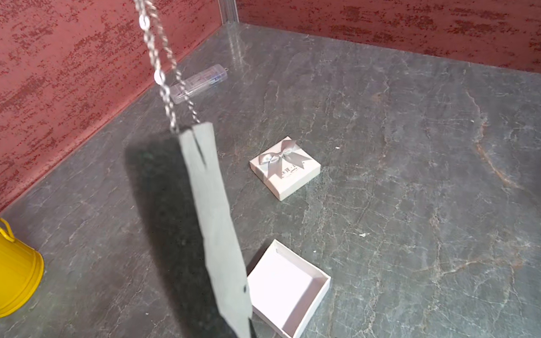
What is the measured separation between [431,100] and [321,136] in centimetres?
18.5

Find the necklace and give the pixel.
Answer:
(151,30)

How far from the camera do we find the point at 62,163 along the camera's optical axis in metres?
0.50

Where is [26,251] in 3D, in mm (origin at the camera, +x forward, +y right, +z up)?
(350, -334, -107)

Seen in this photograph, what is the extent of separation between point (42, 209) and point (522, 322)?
64.1 cm

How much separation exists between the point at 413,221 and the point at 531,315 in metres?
0.12

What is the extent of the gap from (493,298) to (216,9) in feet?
2.57

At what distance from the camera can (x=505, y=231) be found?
1.177ft

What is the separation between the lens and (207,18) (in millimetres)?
747

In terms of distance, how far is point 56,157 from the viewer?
0.52m

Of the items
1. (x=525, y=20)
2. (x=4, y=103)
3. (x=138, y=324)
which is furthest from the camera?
(x=525, y=20)

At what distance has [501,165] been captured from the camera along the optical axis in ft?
1.36

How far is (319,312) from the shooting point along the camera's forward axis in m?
0.32

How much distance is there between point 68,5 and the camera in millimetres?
455

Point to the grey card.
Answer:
(217, 228)

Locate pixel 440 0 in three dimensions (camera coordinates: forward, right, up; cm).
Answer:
(54.9, 29.3, 27.7)

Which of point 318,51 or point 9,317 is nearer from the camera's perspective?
point 9,317

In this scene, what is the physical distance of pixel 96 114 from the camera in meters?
0.56

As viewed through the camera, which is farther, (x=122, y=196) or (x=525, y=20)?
(x=525, y=20)
